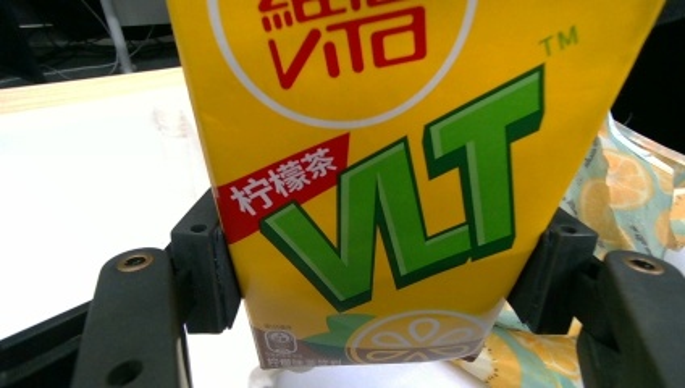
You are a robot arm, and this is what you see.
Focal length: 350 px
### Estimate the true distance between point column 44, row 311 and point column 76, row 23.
1956 mm

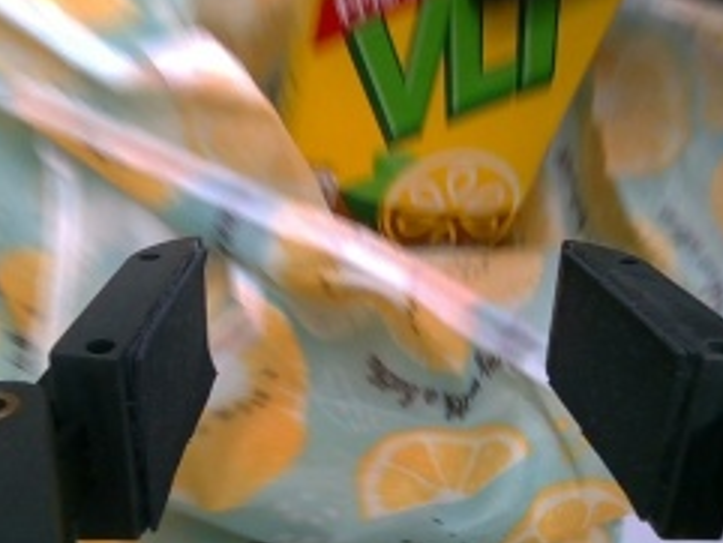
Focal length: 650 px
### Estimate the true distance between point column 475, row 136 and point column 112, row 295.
99 mm

